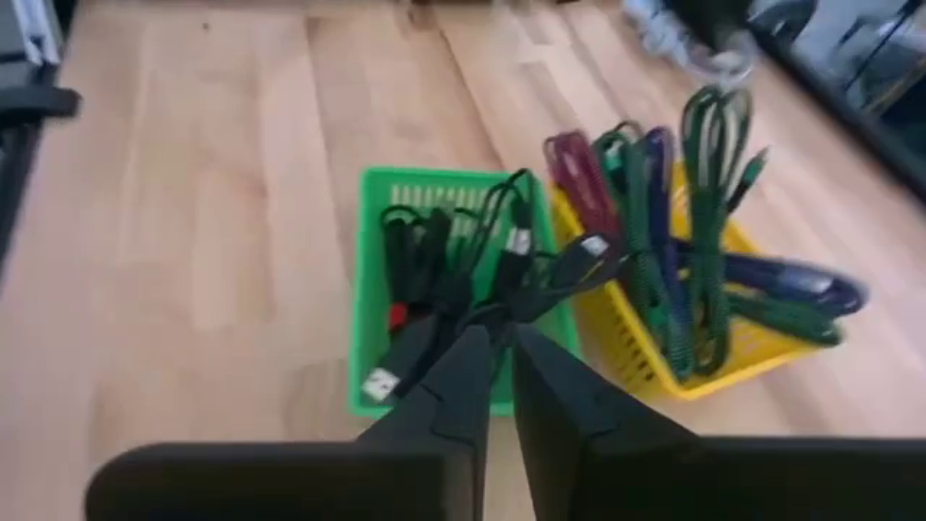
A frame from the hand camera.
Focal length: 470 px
In the wrist camera image, pointing straight at the yellow basket near (763, 348) requires the gripper to move down.
Relative to the end effector, the yellow basket near (763, 348) falls on the right.
For the fingertips to be even with the yellow basket near (763, 348), the arm must advance 14 cm.
The gripper's remaining advance to be level with the green basket near (415, 187) is 19 cm.
With respect to the gripper tips, the lateral displacement of the green basket near (415, 187) is 4 cm left.
